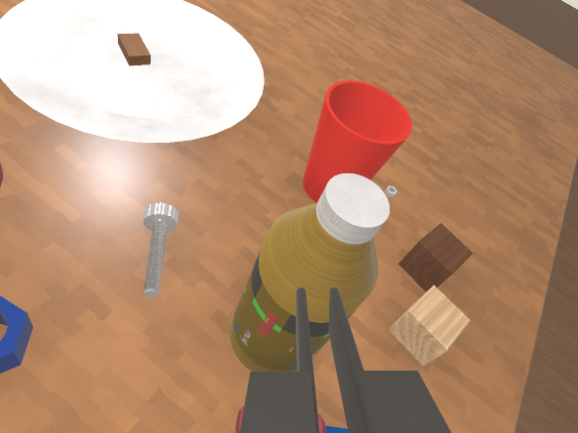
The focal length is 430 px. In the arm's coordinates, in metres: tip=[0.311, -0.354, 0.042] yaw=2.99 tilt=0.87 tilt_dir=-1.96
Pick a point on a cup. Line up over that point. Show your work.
Cup: pixel (349, 146)
Going straight down, the gripper lands at: (247, 404)
Offset right in the image: about 0.051 m
Offset up in the image: about 0.167 m
Image right, in the arm's axes = (cos(yaw), sin(yaw)) = (cos(2.99), sin(2.99)) = (-0.989, 0.151)
Image up, in the arm's axes = (-sin(yaw), cos(yaw)) = (-0.151, -0.989)
Move = offset right * image right + offset up * image up = 0.051 * (-0.989, 0.151) + 0.167 * (-0.151, -0.989) = (-0.076, -0.157) m
New position = tip + move = (0.311, -0.354) + (-0.076, -0.157) = (0.235, -0.511) m
Distance to move = sqrt((-0.076)^2 + (-0.157)^2) = 0.174 m
Already lined up (within 0.02 m)? 0.174 >= 0.02, so no
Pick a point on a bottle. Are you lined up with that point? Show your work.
Bottle: pixel (313, 266)
Going straight down, the gripper lands at: (247, 404)
Offset right in the image: about 0.007 m
Offset up in the image: about 0.033 m
Image right, in the arm's axes = (cos(yaw), sin(yaw)) = (cos(2.99), sin(2.99)) = (-0.989, 0.151)
Image up, in the arm's axes = (-sin(yaw), cos(yaw)) = (-0.151, -0.989)
Move = offset right * image right + offset up * image up = 0.007 * (-0.989, 0.151) + 0.033 * (-0.151, -0.989) = (-0.012, -0.032) m
New position = tip + move = (0.311, -0.354) + (-0.012, -0.032) = (0.299, -0.386) m
Distance to move = sqrt((-0.012)^2 + (-0.032)^2) = 0.034 m
Lined up (within 0.02 m)? 0.034 >= 0.02, so no
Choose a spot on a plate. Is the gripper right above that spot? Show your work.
Plate: pixel (96, 78)
Going straight down, the gripper lands at: (247, 404)
Offset right in the image: about -0.155 m
Offset up in the image: about 0.272 m
Image right, in the arm's axes = (cos(yaw), sin(yaw)) = (cos(2.99), sin(2.99)) = (-0.989, 0.151)
Image up, in the arm's axes = (-sin(yaw), cos(yaw)) = (-0.151, -0.989)
Move = offset right * image right + offset up * image up = -0.155 * (-0.989, 0.151) + 0.272 * (-0.151, -0.989) = (0.112, -0.292) m
New position = tip + move = (0.311, -0.354) + (0.112, -0.292) = (0.423, -0.646) m
Distance to move = sqrt(0.112^2 + (-0.292)^2) = 0.313 m
Lined up (within 0.02 m)? 0.313 >= 0.02, so no
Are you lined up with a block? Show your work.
Block: pixel (429, 326)
Going straight down, the gripper lands at: (247, 404)
Offset right in the image: about 0.119 m
Offset up in the image: about 0.053 m
Image right, in the arm's axes = (cos(yaw), sin(yaw)) = (cos(2.99), sin(2.99)) = (-0.989, 0.151)
Image up, in the arm's axes = (-sin(yaw), cos(yaw)) = (-0.151, -0.989)
Move = offset right * image right + offset up * image up = 0.119 * (-0.989, 0.151) + 0.053 * (-0.151, -0.989) = (-0.126, -0.034) m
New position = tip + move = (0.311, -0.354) + (-0.126, -0.034) = (0.185, -0.388) m
Distance to move = sqrt((-0.126)^2 + (-0.034)^2) = 0.131 m
Lined up (within 0.02 m)? 0.131 >= 0.02, so no
